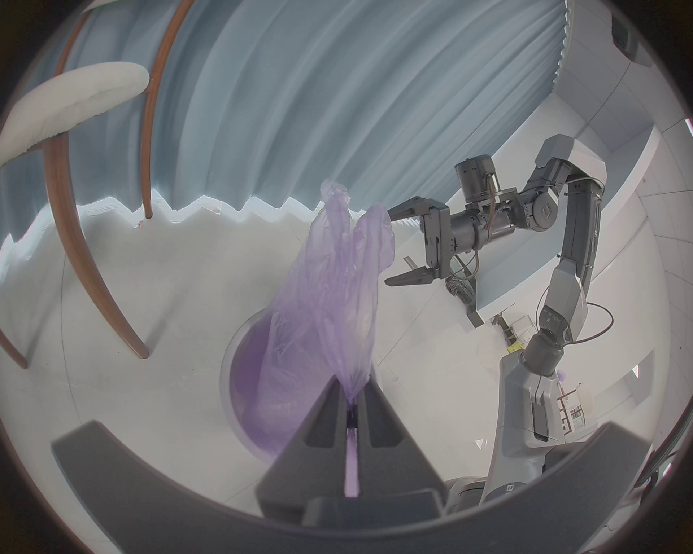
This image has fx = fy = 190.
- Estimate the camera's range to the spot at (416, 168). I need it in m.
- 1.176 m
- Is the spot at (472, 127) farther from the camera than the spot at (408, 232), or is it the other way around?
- the spot at (408, 232)
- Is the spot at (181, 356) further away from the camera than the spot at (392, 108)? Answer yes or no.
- no
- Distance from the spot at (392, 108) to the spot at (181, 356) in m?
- 1.137 m
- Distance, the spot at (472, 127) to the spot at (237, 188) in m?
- 1.659 m
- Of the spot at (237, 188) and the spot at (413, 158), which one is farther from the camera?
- the spot at (413, 158)
